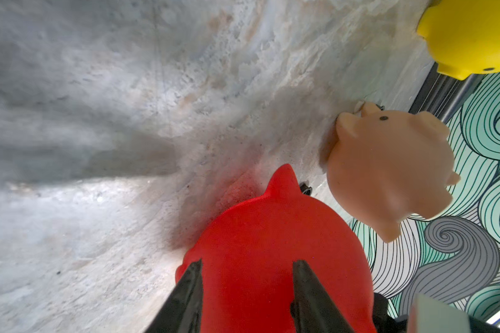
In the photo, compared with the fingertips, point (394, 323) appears lower.
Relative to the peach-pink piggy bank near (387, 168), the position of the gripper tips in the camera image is lower.
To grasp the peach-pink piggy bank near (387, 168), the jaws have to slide right.
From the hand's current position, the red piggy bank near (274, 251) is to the right.
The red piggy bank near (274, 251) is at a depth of 10.9 centimeters.
